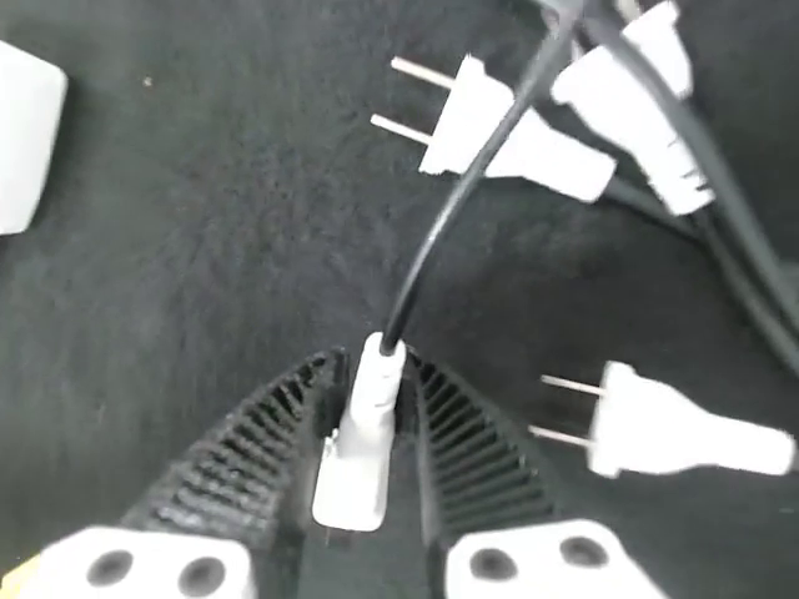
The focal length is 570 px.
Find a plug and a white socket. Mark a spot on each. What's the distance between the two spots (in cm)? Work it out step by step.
Plug: pixel (352, 462), depth ≈ 12.0 cm
White socket: pixel (25, 131), depth ≈ 14.4 cm
Gap in the image plane ≈ 11.4 cm
Depth gap = 14.4 − 12.0 = 2.4 cm
Distance = √(gap in the image plane² + depth gap²) = √(11.4² + 2.4²) = 11.6 cm
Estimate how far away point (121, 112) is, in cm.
15.0
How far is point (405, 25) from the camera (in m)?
0.127
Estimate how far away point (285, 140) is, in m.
0.139
